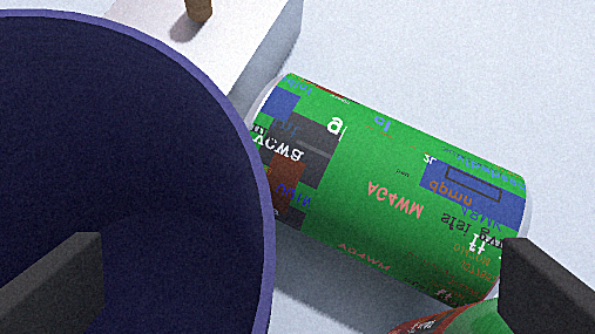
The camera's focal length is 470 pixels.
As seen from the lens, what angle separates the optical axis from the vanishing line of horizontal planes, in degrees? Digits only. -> 68
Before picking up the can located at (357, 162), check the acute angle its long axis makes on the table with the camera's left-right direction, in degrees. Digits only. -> 26
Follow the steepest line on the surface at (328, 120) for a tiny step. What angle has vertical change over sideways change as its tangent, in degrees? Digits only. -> 9
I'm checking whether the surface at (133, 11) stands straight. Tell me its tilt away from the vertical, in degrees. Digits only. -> 90
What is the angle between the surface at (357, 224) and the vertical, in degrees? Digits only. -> 38
